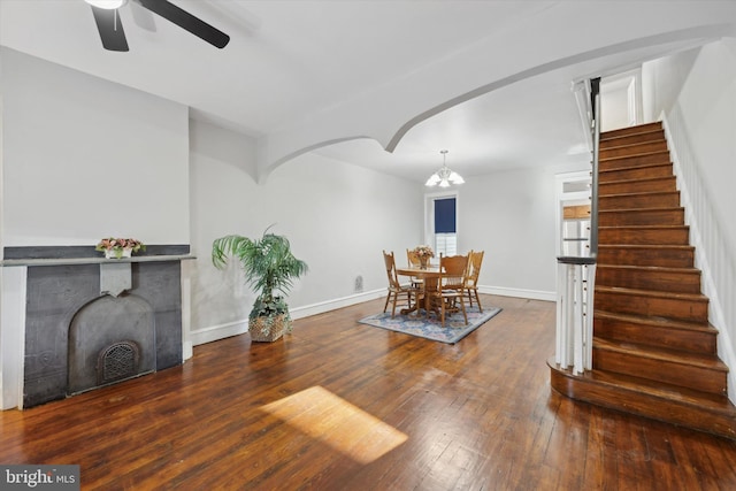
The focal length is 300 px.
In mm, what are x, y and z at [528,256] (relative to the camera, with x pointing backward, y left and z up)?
(-6035, -3204, -230)

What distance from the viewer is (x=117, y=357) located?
8.65 feet

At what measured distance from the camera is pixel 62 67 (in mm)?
2457

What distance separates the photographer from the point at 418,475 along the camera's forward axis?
1.55 metres

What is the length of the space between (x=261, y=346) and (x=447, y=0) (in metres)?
3.52

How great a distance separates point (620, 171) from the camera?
363 cm

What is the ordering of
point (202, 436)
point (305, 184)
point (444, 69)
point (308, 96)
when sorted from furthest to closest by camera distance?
point (305, 184) → point (308, 96) → point (444, 69) → point (202, 436)

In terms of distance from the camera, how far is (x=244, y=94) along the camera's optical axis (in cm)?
293

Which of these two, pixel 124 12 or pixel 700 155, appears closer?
pixel 124 12

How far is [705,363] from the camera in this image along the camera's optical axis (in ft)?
6.64

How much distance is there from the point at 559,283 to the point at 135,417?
328cm

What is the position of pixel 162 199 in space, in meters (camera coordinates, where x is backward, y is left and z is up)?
(-2.98, 2.02, 0.45)

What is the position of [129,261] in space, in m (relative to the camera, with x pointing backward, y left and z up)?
(-2.63, 2.08, -0.14)

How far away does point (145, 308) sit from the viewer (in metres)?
2.83

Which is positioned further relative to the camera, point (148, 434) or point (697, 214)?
point (697, 214)

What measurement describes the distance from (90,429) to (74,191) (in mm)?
1834

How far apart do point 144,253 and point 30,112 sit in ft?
4.30

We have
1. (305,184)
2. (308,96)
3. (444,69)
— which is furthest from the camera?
(305,184)

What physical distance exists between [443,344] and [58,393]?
3.44 m

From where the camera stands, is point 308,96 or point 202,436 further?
point 308,96

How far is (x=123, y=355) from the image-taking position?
267cm

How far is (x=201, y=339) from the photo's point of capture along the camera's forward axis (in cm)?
352

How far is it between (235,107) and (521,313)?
16.0 feet
